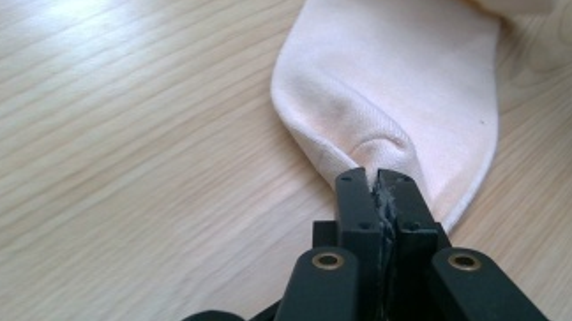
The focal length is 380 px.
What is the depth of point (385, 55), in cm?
14.5
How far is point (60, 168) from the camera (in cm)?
10.8
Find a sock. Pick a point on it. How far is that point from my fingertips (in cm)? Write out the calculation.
Where the fingertips would meet: pixel (366, 221), depth ≈ 11.4 cm
Sock: pixel (392, 97), depth ≈ 13.6 cm
Forward = object depth − fingertip depth = 13.6 − 11.4 = 2.2 cm
Right of the fingertips ≈ 1.1 cm
Down from the fingertips ≈ -4.2 cm
Distance = √(forward² + right² + down²) = √(2.2² + 1.1² + (-4.2)²) = 4.9 cm
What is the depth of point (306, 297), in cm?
6.1
